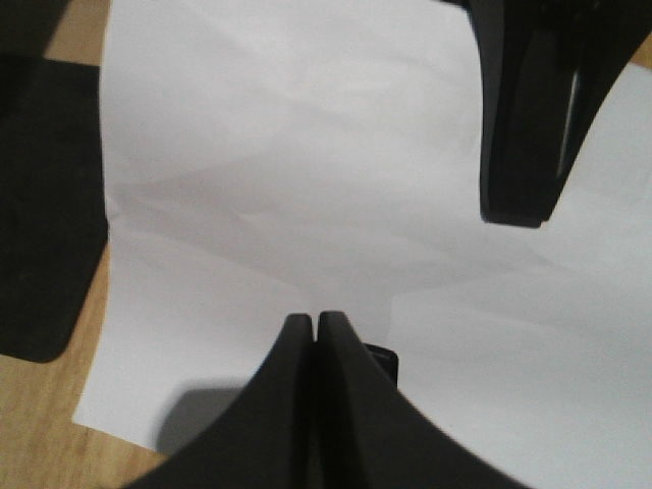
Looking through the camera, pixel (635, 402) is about 214 millimeters away.
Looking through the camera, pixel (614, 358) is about 222 millimeters away.
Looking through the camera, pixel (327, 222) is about 266 millimeters away.
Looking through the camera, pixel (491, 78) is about 157 millimeters away.
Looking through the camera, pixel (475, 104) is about 279 millimeters away.
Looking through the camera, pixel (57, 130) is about 308 millimeters away.
